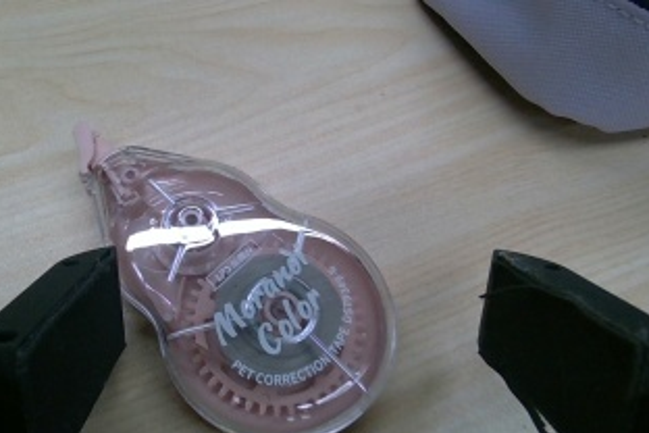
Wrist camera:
- Before I do anything, I need to know how wide the tape roller is. In millimetres, please.
- 48 millimetres
- What distance separates the tape roller from the camera? In millimetres, please.
- 99 millimetres
- Tell me the actual length of the tape roller. In millimetres, please.
- 76 millimetres
